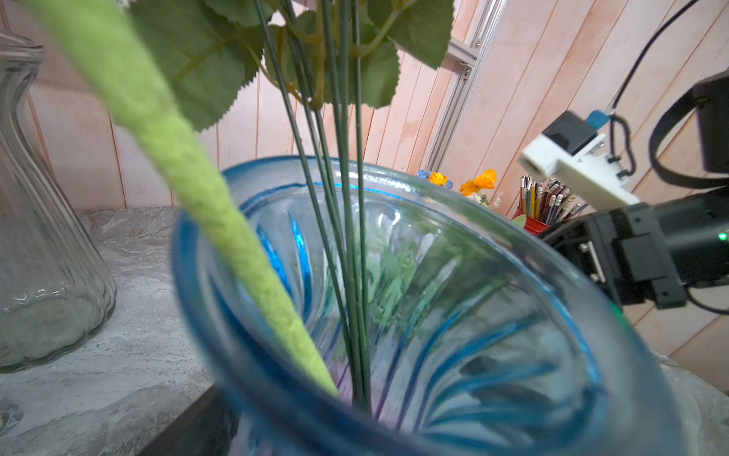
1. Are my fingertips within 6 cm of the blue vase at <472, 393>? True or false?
true
